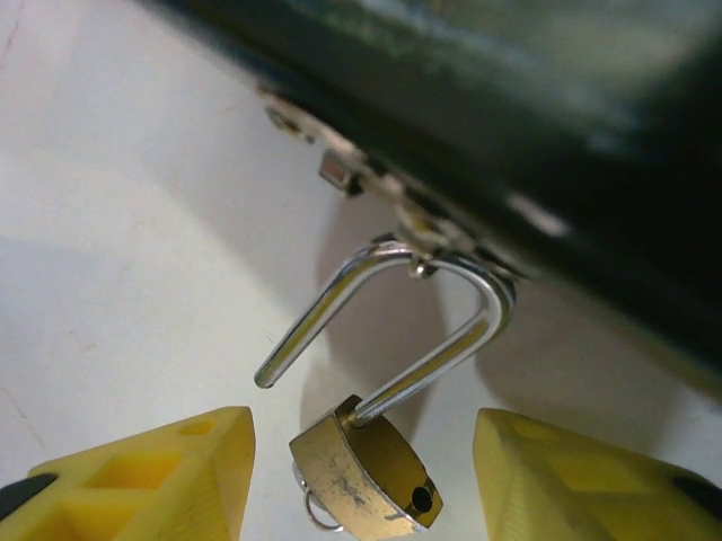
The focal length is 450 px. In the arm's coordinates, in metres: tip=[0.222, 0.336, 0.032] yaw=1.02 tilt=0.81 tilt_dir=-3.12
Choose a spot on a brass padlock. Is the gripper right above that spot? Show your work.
Brass padlock: at (362, 475)
Where the gripper would land: (365, 428)
Error right in the image ≈ 0.001 m
Error up in the image ≈ -0.009 m
Image right, in the arm's axes = (cos(yaw), sin(yaw)) = (cos(1.02), sin(1.02)) = (0.523, 0.852)
Image up, in the arm's axes = (-sin(yaw), cos(yaw)) = (-0.852, 0.523)
Move = error right × image right + error up × image up = 0.001 × (0.523, 0.852) + (-0.009) × (-0.852, 0.523) = (0.008, -0.004) m
Goal = tip + move = (0.222, 0.336) + (0.008, -0.004) = (0.230, 0.332) m
Length of the move = √(0.008² + (-0.004)²) = 0.009 m
Lined up (within 0.02 m)? 0.009 < 0.02, so yes
